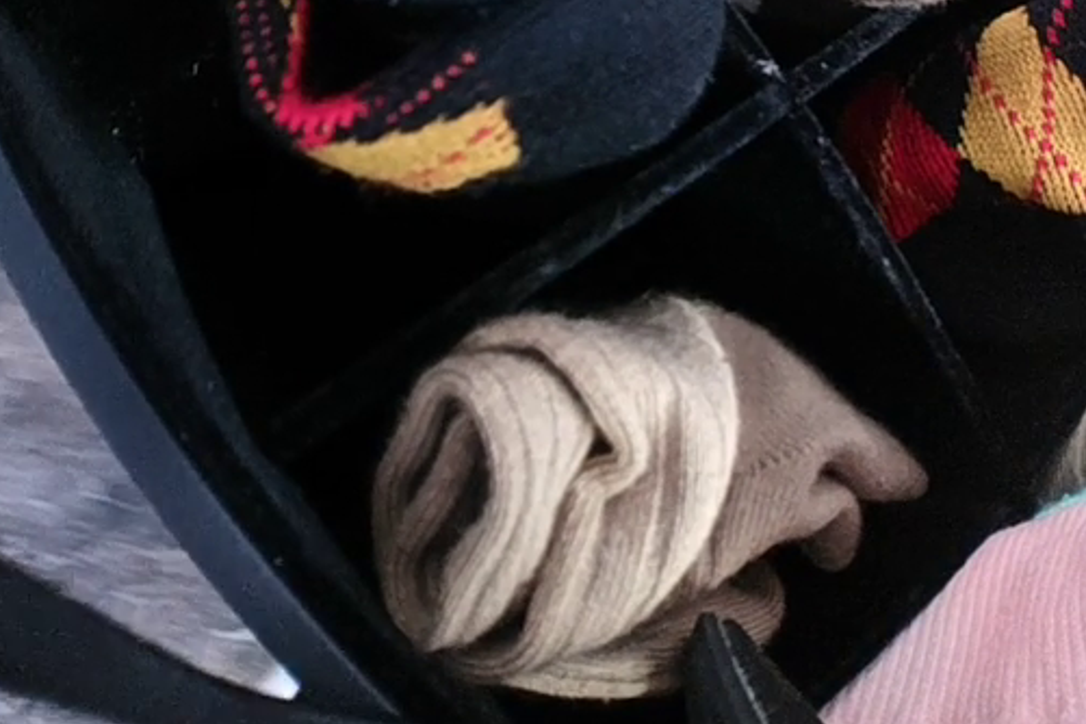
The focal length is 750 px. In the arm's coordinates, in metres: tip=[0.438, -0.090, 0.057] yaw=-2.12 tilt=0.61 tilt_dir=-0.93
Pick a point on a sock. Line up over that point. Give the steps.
Sock: pixel (590, 480)
Where the gripper would land: (543, 662)
Error right in the image ≈ 0.001 m
Error up in the image ≈ 0.029 m
Image right, in the arm's axes = (cos(yaw), sin(yaw)) = (cos(-2.12), sin(-2.12)) = (-0.522, -0.853)
Image up, in the arm's axes = (-sin(yaw), cos(yaw)) = (0.853, -0.522)
Move = error right × image right + error up × image up = 0.001 × (-0.522, -0.853) + 0.029 × (0.853, -0.522) = (0.024, -0.016) m
Target = tip + move = (0.438, -0.090) + (0.024, -0.016) = (0.462, -0.106) m
Distance to move = √(0.024² + (-0.016)²) = 0.029 m
Lined up before moving (within 0.02 m)? 0.029 ≥ 0.02, so no
